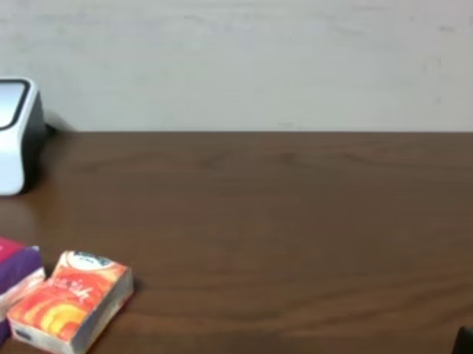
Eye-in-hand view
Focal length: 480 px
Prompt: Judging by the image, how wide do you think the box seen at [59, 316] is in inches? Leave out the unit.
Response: 1.9

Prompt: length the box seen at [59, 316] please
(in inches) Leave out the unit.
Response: 2.8

